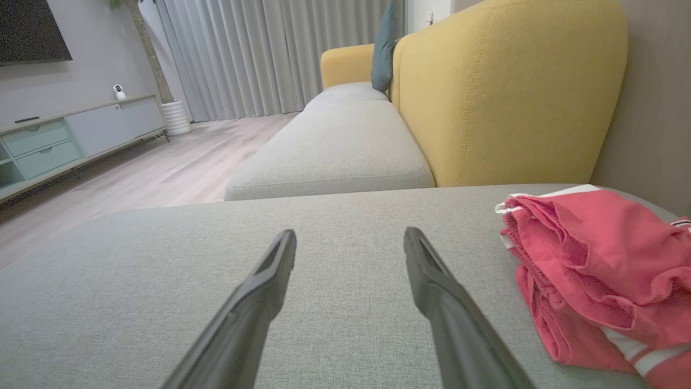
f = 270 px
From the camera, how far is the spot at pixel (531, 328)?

8.3 inches

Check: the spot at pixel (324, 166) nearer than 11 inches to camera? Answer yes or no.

no

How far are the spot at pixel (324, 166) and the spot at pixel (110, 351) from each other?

21.2 inches

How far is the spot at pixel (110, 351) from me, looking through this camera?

9.3 inches

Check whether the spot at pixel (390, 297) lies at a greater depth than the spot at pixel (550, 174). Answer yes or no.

no

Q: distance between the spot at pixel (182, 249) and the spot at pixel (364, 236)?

10.1 inches

